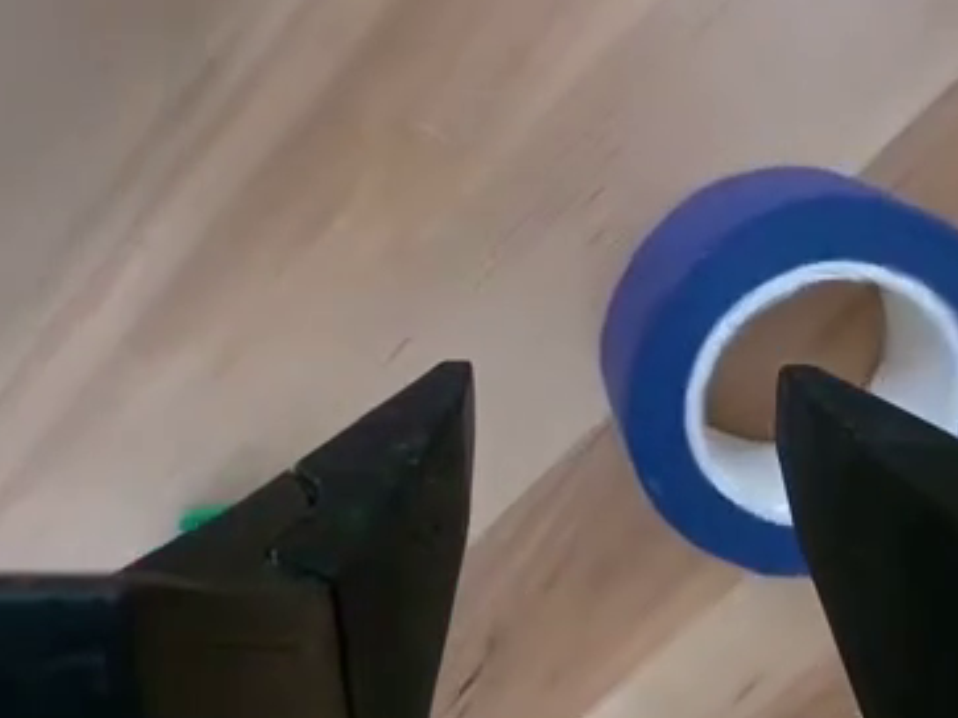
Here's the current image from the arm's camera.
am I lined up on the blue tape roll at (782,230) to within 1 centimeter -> Nope
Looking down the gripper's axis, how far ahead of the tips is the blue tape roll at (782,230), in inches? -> Approximately 0.7 inches
